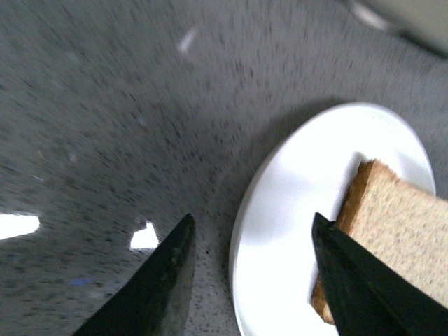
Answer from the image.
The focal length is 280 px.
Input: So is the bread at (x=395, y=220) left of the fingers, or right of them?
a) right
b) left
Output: a
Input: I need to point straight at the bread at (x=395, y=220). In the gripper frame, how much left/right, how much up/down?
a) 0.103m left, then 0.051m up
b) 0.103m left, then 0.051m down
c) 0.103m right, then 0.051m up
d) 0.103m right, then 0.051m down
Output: d
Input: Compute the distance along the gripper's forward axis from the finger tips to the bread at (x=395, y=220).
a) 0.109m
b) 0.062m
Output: b
